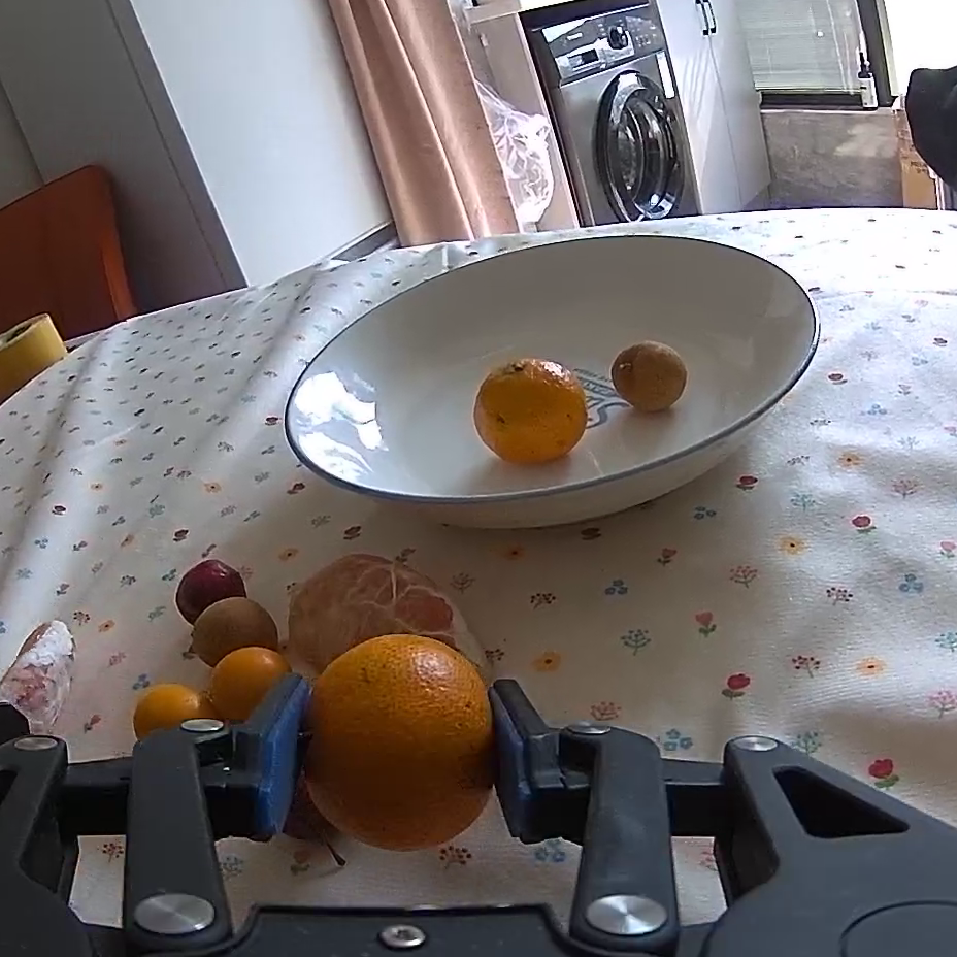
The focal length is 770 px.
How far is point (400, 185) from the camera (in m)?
1.237
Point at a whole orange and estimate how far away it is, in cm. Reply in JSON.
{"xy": [400, 739], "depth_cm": 11.8}
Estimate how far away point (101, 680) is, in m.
0.263
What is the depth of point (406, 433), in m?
0.320
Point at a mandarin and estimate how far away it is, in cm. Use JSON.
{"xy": [529, 409], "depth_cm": 26.2}
